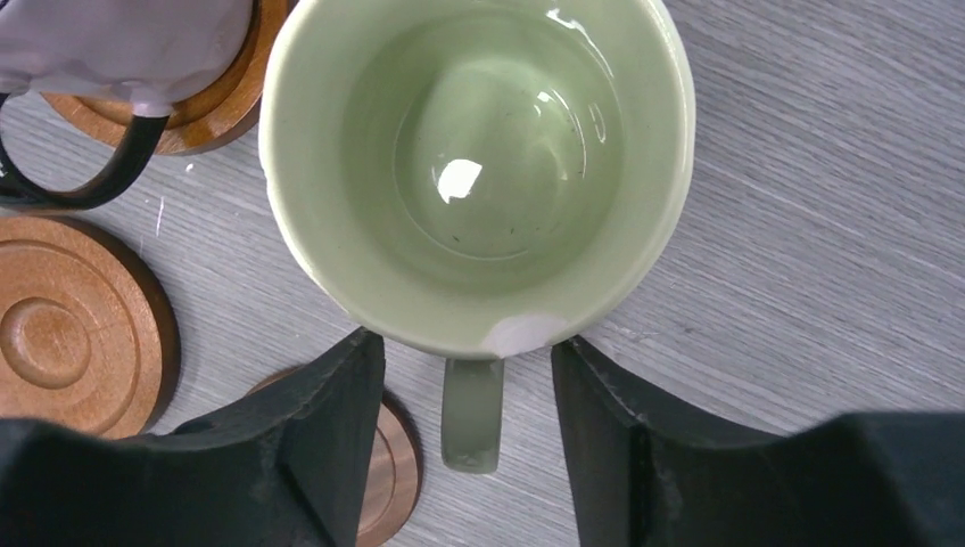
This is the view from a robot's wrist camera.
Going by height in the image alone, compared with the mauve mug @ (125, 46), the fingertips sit lower.
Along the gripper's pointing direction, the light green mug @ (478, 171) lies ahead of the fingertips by 3.9cm.
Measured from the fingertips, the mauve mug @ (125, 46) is 12.4cm away.
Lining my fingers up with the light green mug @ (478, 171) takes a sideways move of 0.4cm to the right.
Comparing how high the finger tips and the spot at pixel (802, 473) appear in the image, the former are higher.
